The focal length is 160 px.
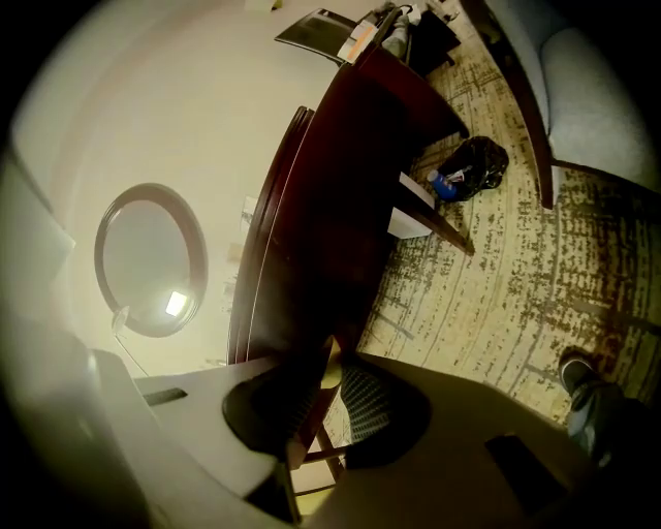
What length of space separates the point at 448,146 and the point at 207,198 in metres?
1.339

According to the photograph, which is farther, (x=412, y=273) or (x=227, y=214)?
(x=412, y=273)

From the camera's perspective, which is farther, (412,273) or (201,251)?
(412,273)

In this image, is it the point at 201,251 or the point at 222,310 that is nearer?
the point at 201,251

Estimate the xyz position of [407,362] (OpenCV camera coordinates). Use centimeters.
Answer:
(39.4, 46.6, 66.4)

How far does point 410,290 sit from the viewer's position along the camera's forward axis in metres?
0.781

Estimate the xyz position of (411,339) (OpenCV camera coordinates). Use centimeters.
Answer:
(41.5, 35.3, 68.9)

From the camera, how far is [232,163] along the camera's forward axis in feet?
1.947

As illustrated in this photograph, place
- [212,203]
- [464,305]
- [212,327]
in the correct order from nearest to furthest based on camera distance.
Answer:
[464,305], [212,203], [212,327]

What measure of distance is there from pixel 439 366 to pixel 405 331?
0.247 m

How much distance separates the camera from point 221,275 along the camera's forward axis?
67.9cm

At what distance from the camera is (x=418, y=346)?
0.639 metres

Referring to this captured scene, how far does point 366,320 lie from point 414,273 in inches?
18.33

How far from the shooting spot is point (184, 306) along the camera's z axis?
24.57 inches

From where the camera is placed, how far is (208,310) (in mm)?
680

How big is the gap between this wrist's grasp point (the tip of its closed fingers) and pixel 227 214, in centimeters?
77.2

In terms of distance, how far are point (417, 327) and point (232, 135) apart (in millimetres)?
1313

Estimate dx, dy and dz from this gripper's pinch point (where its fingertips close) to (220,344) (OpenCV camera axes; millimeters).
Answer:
(-602, 374, 621)

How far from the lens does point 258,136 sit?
599 mm

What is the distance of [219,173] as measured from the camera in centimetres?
58.2

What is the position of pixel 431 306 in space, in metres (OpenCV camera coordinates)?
(0.482, 0.176, 0.647)

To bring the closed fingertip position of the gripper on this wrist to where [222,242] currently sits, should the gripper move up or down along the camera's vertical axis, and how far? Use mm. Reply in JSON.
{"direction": "up", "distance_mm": 180}

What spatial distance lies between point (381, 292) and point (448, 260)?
0.460 meters

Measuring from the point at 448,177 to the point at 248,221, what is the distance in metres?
0.995

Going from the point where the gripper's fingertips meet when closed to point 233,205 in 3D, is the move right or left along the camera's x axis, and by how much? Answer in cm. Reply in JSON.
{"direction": "left", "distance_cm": 43.7}

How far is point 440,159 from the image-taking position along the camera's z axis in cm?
69.3

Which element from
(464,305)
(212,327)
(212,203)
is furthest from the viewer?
(212,327)
